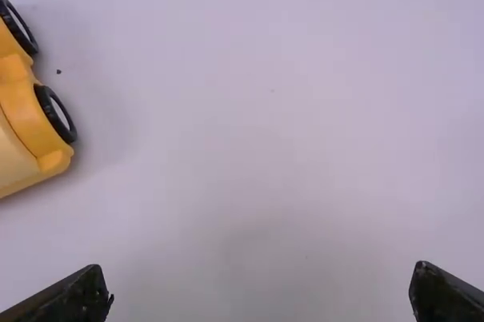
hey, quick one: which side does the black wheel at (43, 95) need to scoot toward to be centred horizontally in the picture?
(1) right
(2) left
1
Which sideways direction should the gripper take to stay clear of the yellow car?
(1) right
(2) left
1
